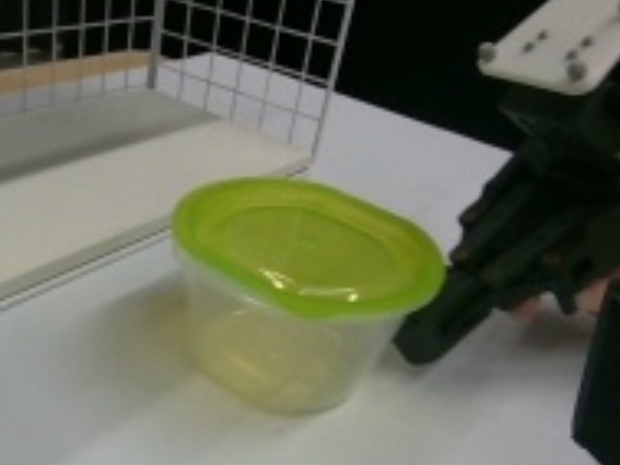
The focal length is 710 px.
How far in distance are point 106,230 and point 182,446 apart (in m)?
0.139

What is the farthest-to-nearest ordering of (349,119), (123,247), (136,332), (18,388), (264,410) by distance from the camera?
(349,119)
(123,247)
(136,332)
(264,410)
(18,388)

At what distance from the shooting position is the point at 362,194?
498mm

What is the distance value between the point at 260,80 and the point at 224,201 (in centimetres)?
39.5

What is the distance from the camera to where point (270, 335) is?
261 mm

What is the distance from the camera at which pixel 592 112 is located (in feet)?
0.964

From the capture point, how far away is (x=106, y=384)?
0.269 metres

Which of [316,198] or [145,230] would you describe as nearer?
[316,198]

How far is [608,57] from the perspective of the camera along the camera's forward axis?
27.9cm

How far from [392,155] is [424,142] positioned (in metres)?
0.055

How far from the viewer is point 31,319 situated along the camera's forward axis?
11.52 inches

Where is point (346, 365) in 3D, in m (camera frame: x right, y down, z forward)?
(0.012, 0.050, 0.275)

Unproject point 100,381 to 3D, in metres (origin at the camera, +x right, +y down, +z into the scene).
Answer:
(-0.083, 0.059, 0.269)

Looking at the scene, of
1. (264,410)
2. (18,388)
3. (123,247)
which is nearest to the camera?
(18,388)

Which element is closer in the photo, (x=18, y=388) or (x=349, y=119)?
(x=18, y=388)

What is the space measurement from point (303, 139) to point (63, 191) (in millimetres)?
230

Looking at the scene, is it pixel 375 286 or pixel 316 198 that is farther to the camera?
pixel 316 198

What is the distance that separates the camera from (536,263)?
0.310 meters

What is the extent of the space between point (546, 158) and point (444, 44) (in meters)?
0.512

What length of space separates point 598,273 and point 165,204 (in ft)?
0.687

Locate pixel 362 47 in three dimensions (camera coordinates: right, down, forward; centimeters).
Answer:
(5.4, -21.1, 85.7)

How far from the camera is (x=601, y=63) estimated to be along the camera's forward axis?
278mm

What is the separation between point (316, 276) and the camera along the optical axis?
0.962 ft
